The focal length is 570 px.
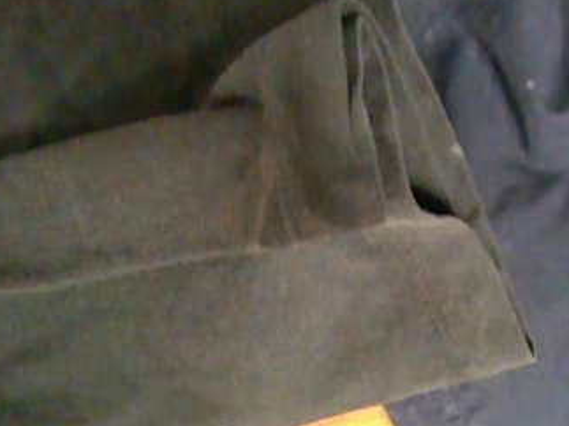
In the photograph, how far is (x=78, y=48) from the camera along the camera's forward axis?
0.225m

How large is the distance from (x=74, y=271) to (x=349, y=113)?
0.471ft

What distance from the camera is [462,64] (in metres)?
0.182

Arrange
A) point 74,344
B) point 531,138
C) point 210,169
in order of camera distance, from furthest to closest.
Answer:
point 74,344
point 210,169
point 531,138

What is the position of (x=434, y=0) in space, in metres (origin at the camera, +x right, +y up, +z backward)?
(0.049, 0.068, -0.184)

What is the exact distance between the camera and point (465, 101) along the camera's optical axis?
185 mm

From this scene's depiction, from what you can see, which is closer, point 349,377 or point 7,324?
point 349,377

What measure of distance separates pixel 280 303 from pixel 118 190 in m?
0.074

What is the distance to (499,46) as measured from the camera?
7.04 inches

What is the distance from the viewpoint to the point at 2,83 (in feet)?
0.777

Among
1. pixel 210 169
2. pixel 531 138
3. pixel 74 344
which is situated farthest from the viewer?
pixel 74 344

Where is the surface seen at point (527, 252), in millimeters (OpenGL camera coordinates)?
(83, -13, -186)

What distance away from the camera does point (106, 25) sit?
0.725 ft

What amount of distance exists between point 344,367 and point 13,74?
166 mm

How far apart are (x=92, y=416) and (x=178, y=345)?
2.03 inches

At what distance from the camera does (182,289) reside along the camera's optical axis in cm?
22.2

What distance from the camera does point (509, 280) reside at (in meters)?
0.187

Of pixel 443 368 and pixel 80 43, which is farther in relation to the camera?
pixel 80 43

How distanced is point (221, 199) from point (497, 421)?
0.128m

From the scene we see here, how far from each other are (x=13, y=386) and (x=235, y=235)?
0.402 ft

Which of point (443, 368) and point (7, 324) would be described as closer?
point (443, 368)

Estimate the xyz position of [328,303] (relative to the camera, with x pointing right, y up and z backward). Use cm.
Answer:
(1.6, -3.2, -19.9)

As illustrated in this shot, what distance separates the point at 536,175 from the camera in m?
0.182
